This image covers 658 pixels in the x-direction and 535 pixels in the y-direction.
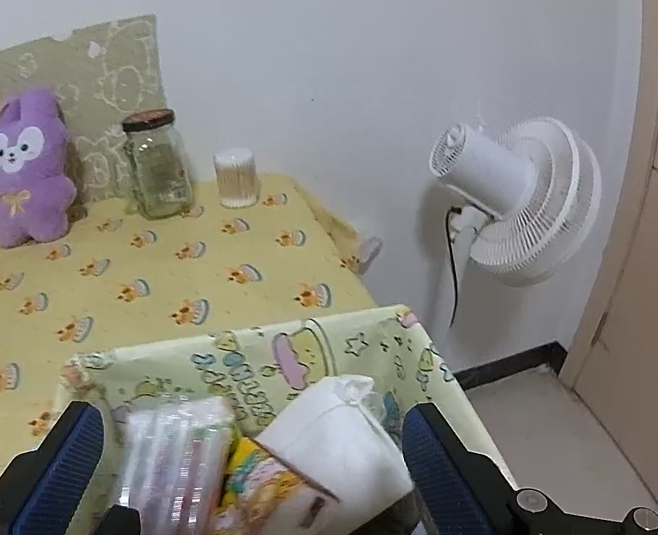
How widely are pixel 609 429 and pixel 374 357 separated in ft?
4.073

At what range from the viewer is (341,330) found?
242 millimetres

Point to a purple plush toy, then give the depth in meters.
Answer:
(29, 178), 0.485 meters

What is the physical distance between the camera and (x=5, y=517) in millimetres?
55

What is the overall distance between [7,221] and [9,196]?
0.036m

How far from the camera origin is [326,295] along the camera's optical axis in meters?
0.425

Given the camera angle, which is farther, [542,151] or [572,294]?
[572,294]

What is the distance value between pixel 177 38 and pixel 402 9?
0.360 meters

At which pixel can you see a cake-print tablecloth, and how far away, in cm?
[140, 301], 41.2 cm

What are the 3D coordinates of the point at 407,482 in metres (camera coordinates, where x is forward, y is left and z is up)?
(0.182, -0.039, -0.095)

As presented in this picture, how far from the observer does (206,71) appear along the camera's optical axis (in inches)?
23.53

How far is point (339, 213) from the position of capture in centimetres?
79.4

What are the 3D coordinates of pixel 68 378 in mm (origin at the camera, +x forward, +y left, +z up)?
(193, 130, -56)

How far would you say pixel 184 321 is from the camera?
0.388 meters

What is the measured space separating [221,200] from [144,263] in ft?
0.563

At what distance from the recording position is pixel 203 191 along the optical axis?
64.8 centimetres

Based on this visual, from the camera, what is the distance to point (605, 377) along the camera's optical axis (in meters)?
1.099

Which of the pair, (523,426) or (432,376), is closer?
(432,376)

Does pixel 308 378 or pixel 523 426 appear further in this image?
pixel 523 426
